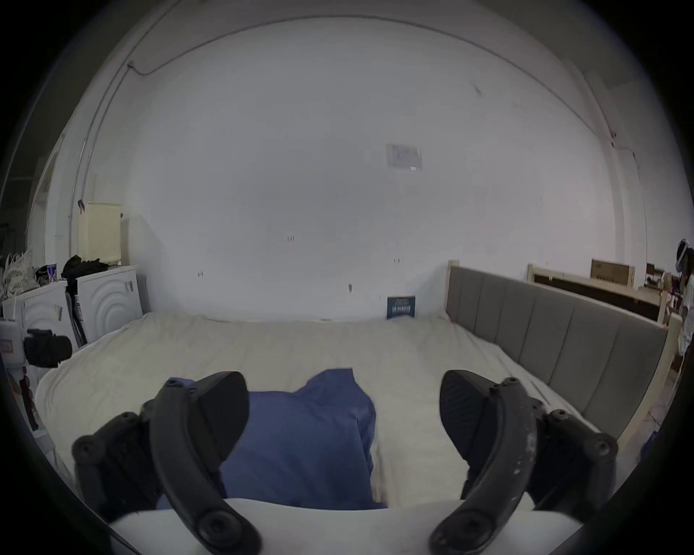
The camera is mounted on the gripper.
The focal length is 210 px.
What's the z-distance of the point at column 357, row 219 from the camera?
1115 mm
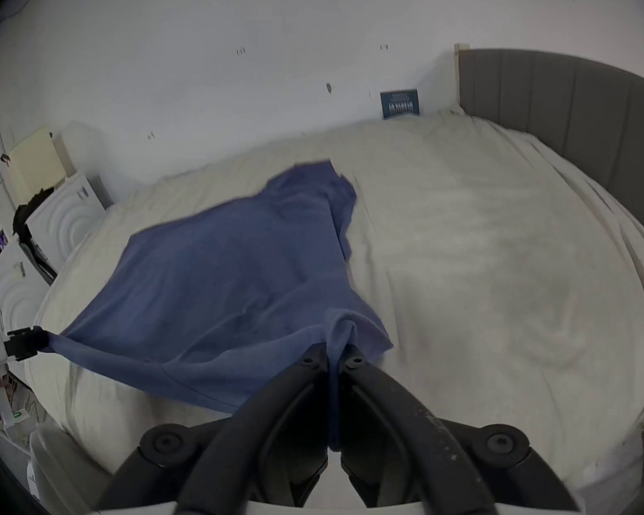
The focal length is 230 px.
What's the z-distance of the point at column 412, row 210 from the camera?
354 mm
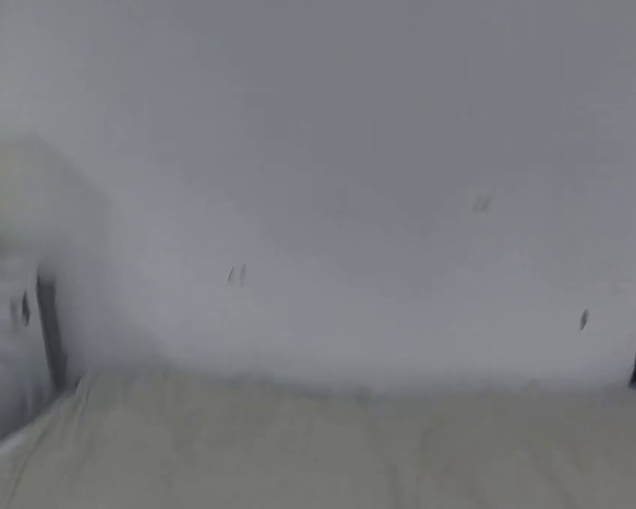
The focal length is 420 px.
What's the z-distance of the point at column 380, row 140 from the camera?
1055 mm
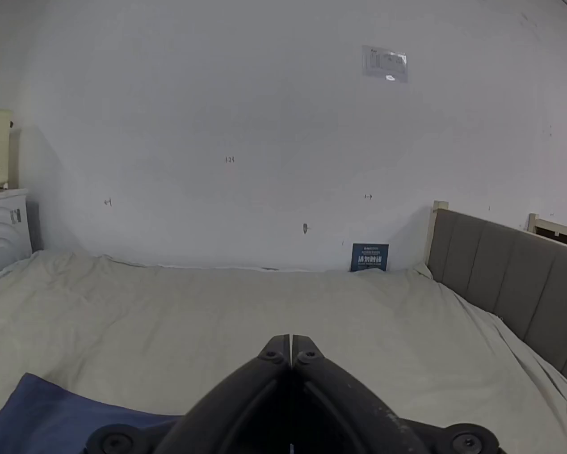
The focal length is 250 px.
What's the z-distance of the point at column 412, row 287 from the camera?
863 mm
